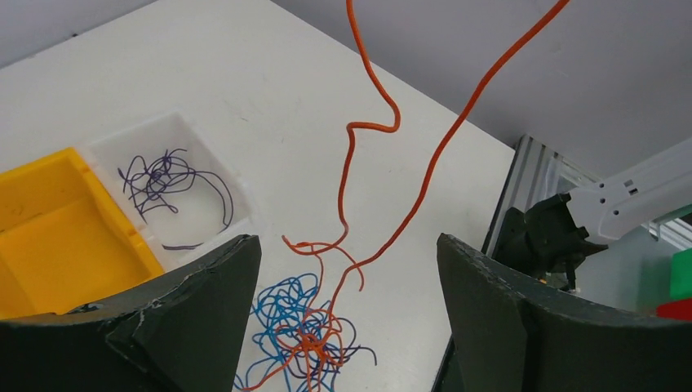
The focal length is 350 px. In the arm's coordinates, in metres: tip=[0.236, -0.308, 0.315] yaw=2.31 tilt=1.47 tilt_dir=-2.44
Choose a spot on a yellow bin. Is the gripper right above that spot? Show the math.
Yellow bin: pixel (77, 257)
Going straight down, the gripper lands at: (274, 358)
Gap right in the picture ≈ -0.226 m
Gap up in the picture ≈ 0.091 m
Picture right, in the arm's axes = (cos(yaw), sin(yaw)) = (cos(2.31), sin(2.31)) = (-0.674, 0.739)
Picture up, in the arm's axes = (-sin(yaw), cos(yaw)) = (-0.739, -0.674)
Move = gap right · picture right + gap up · picture up = -0.226 · (-0.674, 0.739) + 0.091 · (-0.739, -0.674) = (0.085, -0.228) m
Target = tip + move = (0.236, -0.308) + (0.085, -0.228) = (0.321, -0.536) m
Length of the move = √(0.085² + (-0.228)²) = 0.243 m
Lined up (within 0.02 m)? 0.243 ≥ 0.02, so no
